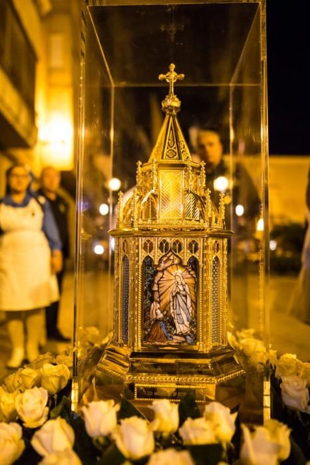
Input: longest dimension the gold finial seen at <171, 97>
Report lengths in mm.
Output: about 120 mm
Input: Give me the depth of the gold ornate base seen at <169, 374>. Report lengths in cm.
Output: about 106.7 cm
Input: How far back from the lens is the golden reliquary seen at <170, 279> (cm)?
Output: about 110.6 cm
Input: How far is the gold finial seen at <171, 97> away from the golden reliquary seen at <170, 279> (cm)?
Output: about 43.0 cm
